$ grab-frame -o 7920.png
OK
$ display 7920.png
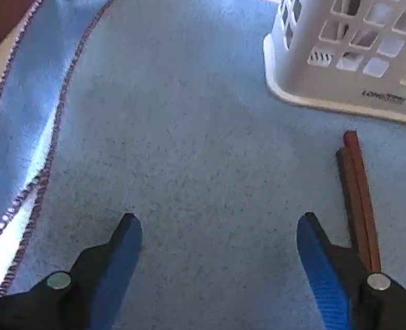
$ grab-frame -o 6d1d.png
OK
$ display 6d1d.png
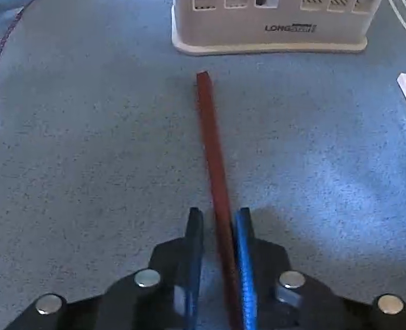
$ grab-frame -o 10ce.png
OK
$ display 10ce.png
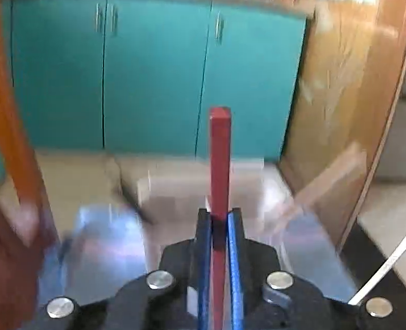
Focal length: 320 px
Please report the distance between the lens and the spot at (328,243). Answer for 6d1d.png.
12.2 cm

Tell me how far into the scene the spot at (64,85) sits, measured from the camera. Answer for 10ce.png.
121.7 cm

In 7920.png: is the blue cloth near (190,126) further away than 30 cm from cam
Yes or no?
No

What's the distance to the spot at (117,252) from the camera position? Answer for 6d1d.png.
12.0 cm

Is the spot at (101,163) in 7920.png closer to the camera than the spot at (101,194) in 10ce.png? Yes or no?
Yes

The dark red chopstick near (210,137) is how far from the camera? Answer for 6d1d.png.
15.0 cm

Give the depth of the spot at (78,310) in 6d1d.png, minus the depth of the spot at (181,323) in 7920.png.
-4.1 cm

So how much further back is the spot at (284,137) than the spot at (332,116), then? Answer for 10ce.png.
39.9 cm

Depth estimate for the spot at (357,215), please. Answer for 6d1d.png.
12.8 cm

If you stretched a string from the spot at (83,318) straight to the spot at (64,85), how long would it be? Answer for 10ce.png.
132.5 cm

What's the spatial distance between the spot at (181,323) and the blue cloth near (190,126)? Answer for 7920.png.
9.0 cm

